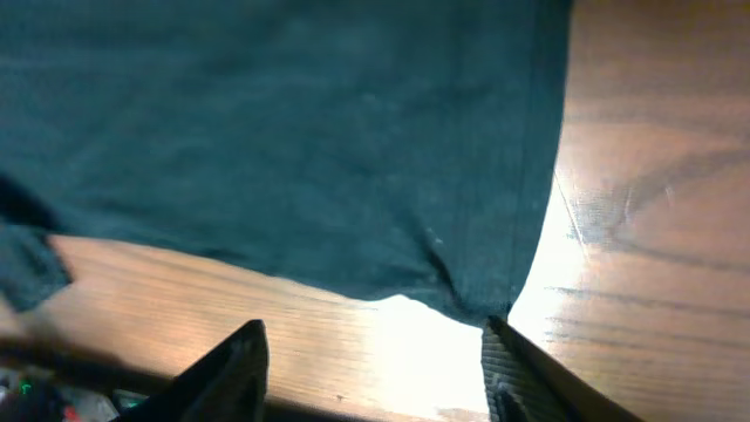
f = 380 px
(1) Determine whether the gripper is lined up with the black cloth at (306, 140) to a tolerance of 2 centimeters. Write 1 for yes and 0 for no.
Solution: 0
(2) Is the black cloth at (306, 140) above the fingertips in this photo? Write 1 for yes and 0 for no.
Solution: 1.
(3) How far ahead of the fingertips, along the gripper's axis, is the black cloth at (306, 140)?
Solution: 104 millimeters ahead.
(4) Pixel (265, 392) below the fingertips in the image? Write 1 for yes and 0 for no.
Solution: 1.
